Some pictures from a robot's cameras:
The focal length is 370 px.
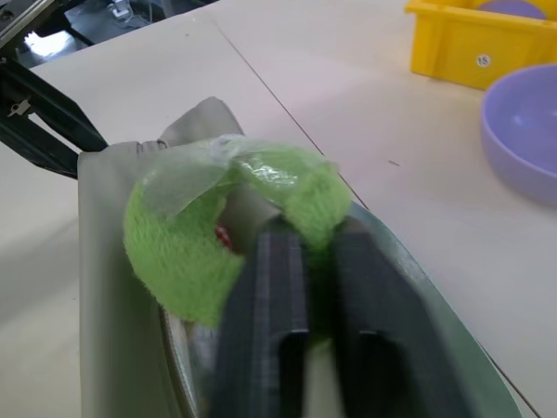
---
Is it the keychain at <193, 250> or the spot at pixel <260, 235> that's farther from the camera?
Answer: the keychain at <193, 250>
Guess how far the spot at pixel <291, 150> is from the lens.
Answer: about 3.8 in
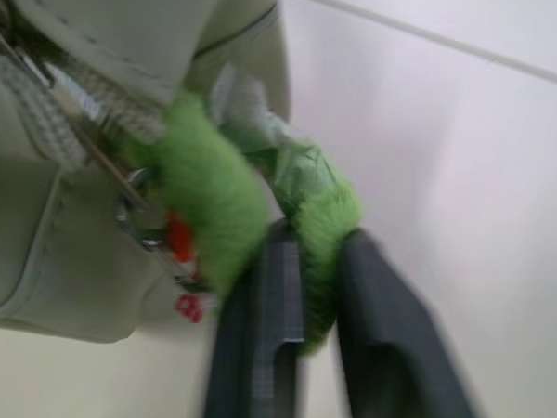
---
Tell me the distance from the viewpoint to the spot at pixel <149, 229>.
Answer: about 3.2 in
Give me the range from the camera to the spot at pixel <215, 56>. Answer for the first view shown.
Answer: about 20.1 in
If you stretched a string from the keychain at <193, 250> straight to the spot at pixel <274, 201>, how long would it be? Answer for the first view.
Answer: about 1.1 in
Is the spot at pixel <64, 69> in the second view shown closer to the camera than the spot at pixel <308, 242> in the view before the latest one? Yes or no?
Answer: yes
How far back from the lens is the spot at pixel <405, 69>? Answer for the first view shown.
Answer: about 17.0 in
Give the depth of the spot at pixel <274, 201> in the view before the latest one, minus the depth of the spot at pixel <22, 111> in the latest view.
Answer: 1.2 in
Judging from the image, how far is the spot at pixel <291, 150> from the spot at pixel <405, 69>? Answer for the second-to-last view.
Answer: about 15.6 in
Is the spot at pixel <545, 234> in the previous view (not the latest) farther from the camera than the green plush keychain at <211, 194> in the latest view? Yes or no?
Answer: yes
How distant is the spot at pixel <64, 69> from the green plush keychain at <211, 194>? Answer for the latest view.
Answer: about 1.3 in
